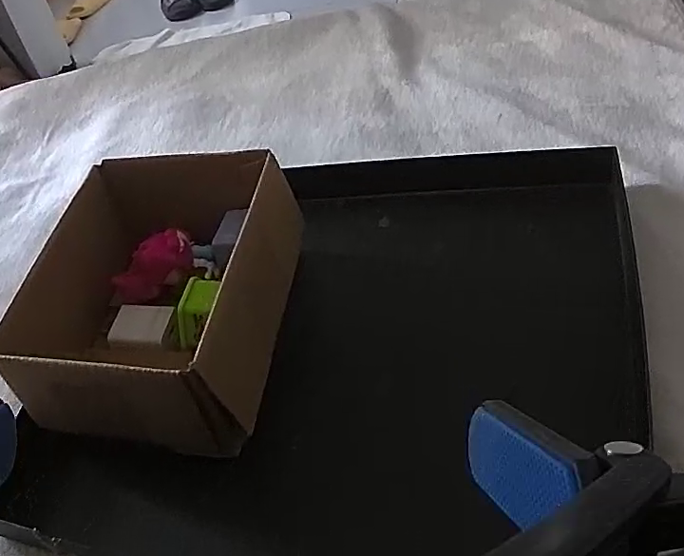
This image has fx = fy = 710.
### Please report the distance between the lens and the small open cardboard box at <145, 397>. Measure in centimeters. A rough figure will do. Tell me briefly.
Measured from the camera, the small open cardboard box at <145, 397> is 37 centimeters away.

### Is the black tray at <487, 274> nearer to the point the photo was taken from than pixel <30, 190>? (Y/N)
Y.

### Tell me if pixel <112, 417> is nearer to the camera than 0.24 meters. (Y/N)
N.

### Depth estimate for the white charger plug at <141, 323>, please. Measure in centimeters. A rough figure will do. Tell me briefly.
In this image, the depth of the white charger plug at <141, 323> is roughly 47 centimeters.

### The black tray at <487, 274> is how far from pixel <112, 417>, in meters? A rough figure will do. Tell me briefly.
A string stretched from pixel <112, 417> to the black tray at <487, 274> would measure 0.26 meters.

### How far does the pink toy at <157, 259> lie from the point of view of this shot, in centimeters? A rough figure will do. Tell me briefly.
The z-distance from the camera to the pink toy at <157, 259> is 48 centimeters.

